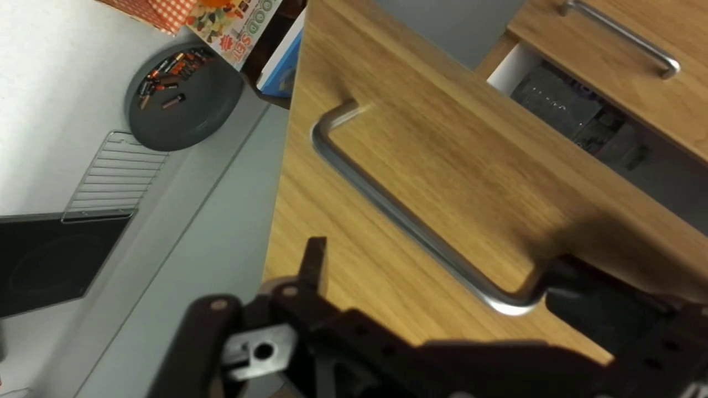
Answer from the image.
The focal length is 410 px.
Q1. What's the camera's distance to the point at (93, 211)?
A1. 87.2 cm.

Q2. Is the point at (71, 344) in excess of 60 cm from the lens?
A2. Yep.

Q3. Quick one: depth of the point at (119, 177)?
A3. 86.2 cm.

Q4. What's the depth of the point at (103, 71) in this frame?
A4. 67.5 cm.

Q5. How much distance lies between the point at (261, 120) and the point at (181, 76), point to point?
A5. 19.4 cm.

Q6. is the point at (261, 120) behind the point at (181, 76) depth-wise
A6. Yep.

Q7. What's the distance from my viewpoint to the point at (519, 16)?
A7. 39.0 cm.

Q8. Estimate the distance that separates the point at (103, 71) and the point at (519, 16).
A8. 64.5 cm.

